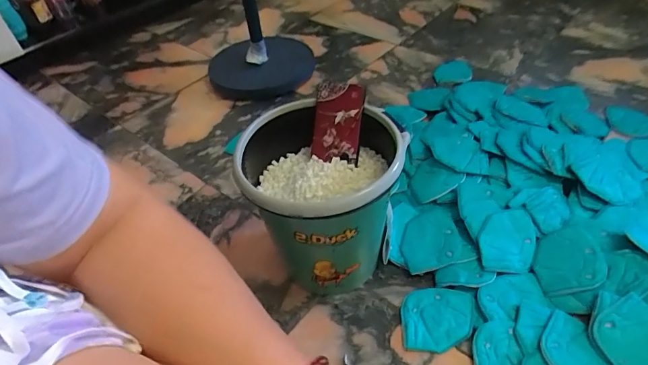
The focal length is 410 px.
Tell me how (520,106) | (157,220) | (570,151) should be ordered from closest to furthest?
(157,220), (570,151), (520,106)

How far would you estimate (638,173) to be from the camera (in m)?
0.819

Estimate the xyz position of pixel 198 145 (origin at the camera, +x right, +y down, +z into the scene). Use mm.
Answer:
(-332, -99, 1074)

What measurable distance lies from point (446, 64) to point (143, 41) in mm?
1061

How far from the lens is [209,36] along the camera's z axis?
4.812ft

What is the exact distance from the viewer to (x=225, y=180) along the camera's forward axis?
3.192ft

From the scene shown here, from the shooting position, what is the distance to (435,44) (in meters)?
1.319

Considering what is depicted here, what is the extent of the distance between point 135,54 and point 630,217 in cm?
149.5

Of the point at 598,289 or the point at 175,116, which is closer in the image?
the point at 598,289

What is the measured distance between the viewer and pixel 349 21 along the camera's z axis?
62.26 inches

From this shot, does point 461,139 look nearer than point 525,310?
No

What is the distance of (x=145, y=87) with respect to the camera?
1315 millimetres

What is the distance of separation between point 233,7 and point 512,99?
3.621 ft

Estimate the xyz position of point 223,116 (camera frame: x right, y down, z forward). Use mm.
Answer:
(-294, -191, 1184)

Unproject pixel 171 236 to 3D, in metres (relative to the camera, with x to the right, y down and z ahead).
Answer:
(-0.110, 0.039, 0.293)

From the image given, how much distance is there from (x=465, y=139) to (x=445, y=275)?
1.059ft

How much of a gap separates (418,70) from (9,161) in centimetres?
112.5

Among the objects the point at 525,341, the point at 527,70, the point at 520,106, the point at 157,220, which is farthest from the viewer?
the point at 527,70

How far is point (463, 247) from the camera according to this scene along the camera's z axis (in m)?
0.729

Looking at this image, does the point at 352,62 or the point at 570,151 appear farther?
the point at 352,62

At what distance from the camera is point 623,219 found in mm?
731

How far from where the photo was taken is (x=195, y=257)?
29.1cm

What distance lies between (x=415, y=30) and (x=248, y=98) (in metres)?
0.633
